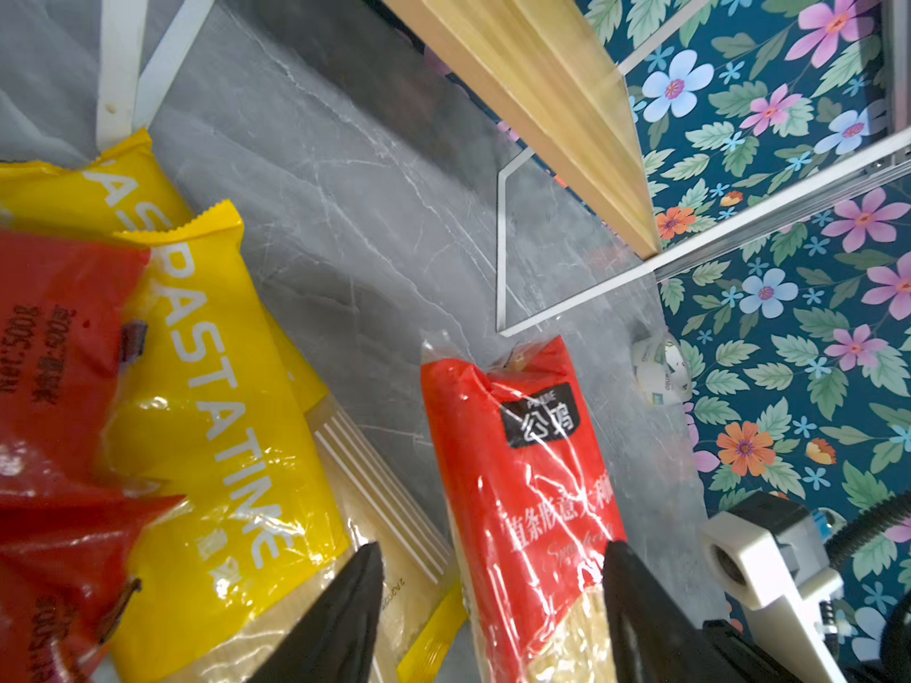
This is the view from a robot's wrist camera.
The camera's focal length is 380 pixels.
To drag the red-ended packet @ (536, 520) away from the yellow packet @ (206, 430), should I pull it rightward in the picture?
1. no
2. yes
2. yes
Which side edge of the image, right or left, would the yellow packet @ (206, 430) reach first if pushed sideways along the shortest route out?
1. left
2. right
1. left
